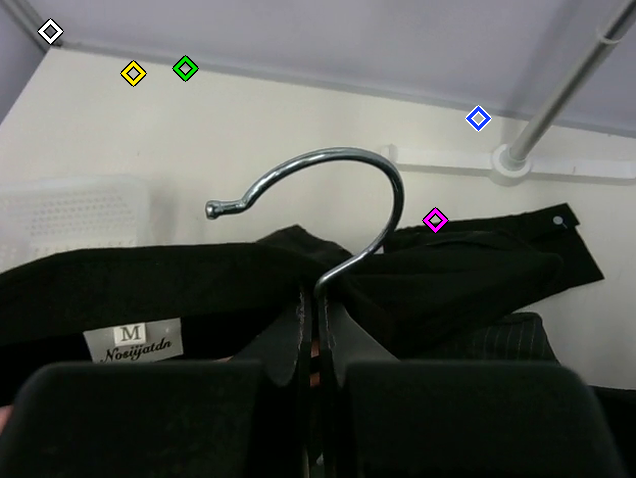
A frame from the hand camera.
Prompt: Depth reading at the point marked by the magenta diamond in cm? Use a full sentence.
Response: The point marked by the magenta diamond is at a depth of 57 cm.

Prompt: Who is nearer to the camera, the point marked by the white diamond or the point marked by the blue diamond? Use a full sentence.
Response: Of the two, the point marked by the white diamond and the point marked by the blue diamond, the one nearest the camera is the point marked by the blue diamond.

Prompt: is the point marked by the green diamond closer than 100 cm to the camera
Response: Yes

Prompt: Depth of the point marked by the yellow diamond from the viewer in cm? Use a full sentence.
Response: The point marked by the yellow diamond is at a depth of 72 cm.

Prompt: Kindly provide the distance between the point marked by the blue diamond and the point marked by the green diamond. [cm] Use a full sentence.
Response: Between the point marked by the blue diamond and the point marked by the green diamond, the distance is 51 cm.

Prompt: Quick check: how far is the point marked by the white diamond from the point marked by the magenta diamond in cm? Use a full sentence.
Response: As the crow flies, the point marked by the white diamond to the point marked by the magenta diamond is 79 cm.

